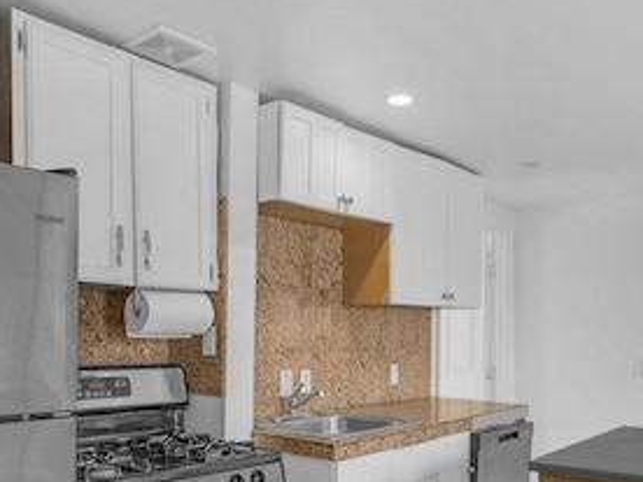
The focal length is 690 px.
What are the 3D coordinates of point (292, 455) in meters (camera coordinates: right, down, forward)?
(-0.11, 0.84, 2.61)

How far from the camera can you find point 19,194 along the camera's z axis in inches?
64.4

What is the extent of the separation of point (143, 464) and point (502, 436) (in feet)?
6.54

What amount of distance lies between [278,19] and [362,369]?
79.5 inches

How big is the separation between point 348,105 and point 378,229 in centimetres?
67

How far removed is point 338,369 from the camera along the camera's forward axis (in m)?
3.57

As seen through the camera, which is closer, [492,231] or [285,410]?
[285,410]

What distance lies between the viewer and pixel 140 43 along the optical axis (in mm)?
2434

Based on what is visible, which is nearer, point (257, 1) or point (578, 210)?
point (257, 1)

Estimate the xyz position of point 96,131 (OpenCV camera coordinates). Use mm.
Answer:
(-745, -350, 2349)

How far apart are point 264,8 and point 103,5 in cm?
49

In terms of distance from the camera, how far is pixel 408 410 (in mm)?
3458

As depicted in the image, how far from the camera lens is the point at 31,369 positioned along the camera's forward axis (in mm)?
1597

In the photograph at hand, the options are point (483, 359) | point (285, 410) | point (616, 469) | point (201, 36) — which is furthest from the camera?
point (483, 359)

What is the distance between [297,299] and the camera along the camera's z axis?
339cm

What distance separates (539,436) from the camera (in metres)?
5.02

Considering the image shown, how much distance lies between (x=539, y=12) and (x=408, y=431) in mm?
1614

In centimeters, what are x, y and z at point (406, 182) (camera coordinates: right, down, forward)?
(43, -28, 359)

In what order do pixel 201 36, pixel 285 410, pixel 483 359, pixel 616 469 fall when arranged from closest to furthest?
1. pixel 616 469
2. pixel 201 36
3. pixel 285 410
4. pixel 483 359

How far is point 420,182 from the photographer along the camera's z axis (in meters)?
3.69

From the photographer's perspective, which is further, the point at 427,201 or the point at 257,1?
the point at 427,201

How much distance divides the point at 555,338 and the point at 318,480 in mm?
3102

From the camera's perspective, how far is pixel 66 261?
1.71 metres
